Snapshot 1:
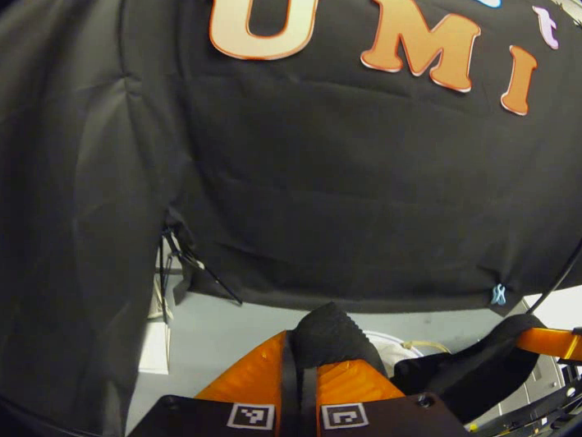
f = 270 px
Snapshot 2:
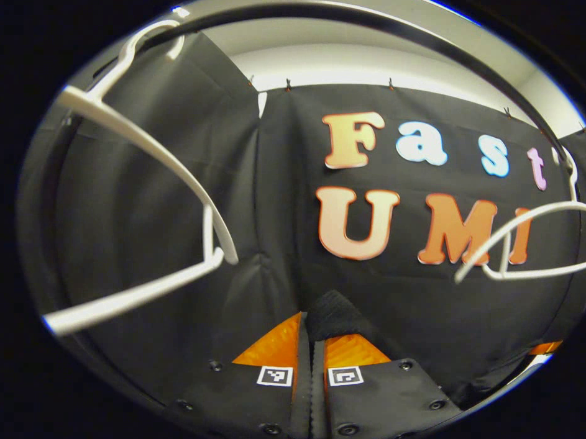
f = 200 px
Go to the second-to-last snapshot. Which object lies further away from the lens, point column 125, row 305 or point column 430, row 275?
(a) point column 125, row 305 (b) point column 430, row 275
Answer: b
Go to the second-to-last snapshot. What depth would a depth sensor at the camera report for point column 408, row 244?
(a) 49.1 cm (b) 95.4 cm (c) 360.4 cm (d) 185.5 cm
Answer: b
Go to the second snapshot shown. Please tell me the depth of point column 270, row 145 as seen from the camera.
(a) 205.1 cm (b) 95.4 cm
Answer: b
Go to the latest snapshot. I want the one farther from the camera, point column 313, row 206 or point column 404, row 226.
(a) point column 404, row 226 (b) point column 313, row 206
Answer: b
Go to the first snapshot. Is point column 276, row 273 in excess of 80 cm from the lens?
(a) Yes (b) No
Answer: a
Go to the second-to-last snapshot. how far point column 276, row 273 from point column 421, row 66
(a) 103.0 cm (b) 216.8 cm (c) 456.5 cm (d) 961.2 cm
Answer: a
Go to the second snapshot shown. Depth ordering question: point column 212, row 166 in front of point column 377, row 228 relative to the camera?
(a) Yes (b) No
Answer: a
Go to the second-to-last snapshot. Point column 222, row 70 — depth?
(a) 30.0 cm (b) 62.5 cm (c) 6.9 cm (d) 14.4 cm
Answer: b
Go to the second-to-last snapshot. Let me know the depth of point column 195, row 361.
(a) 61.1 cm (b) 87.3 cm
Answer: b
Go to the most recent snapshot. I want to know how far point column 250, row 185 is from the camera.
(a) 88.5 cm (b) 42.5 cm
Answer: a
